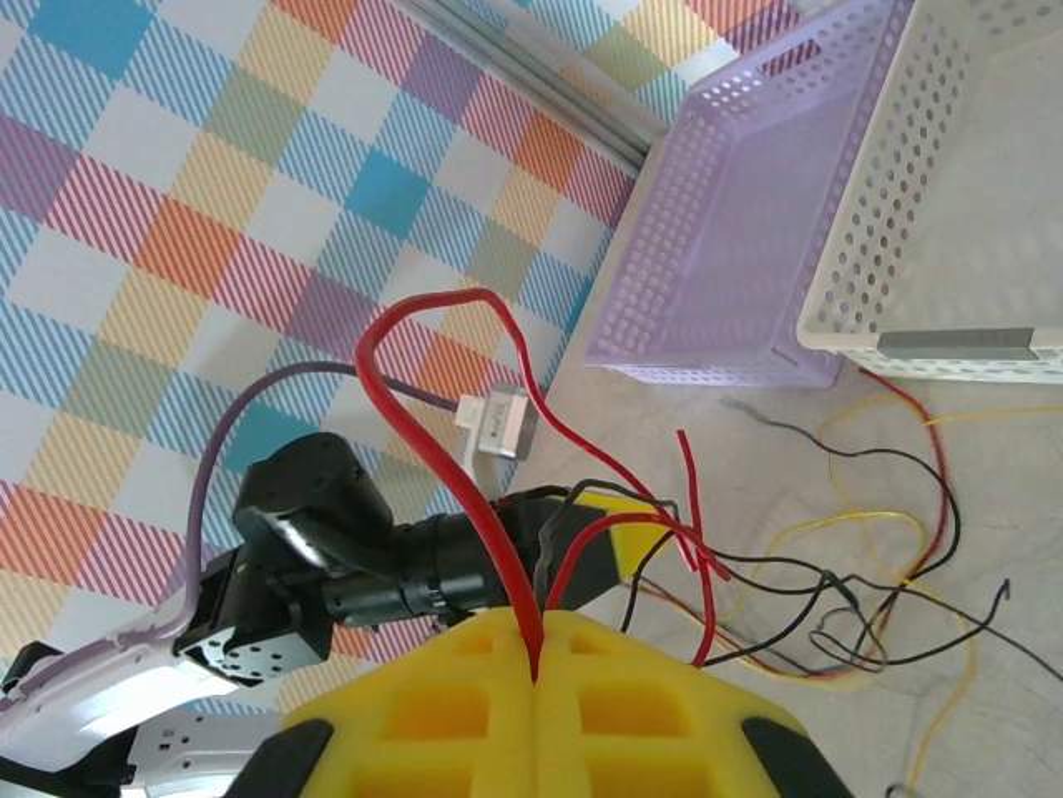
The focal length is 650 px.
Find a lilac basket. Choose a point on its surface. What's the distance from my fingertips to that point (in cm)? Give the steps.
Where the fingertips would meet: at (534, 647), depth ≈ 9.3 cm
Lilac basket: at (733, 225), depth ≈ 68.1 cm
Forward = object depth - fingertip depth = 68.1 - 9.3 = 58.8 cm
Right of the fingertips ≈ 21.8 cm
Down from the fingertips ≈ -21.9 cm
Distance = √(forward² + right² + down²) = √(58.8² + 21.8² + (-21.9)²) = 66.4 cm
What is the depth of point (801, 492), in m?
0.48
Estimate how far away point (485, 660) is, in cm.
7.6
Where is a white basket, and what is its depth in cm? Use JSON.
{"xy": [939, 275], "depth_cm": 45.3}
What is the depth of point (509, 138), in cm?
90.2
